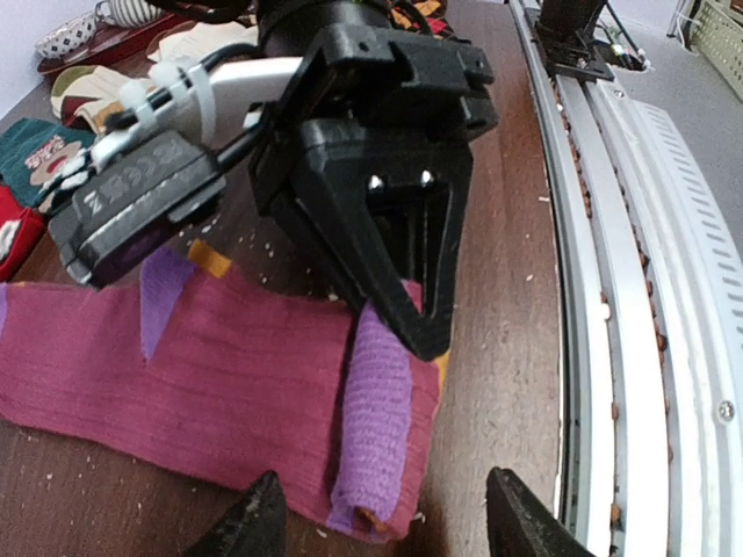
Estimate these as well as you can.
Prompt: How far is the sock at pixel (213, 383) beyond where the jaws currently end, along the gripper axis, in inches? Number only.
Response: 1.8

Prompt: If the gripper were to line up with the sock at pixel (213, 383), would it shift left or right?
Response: left

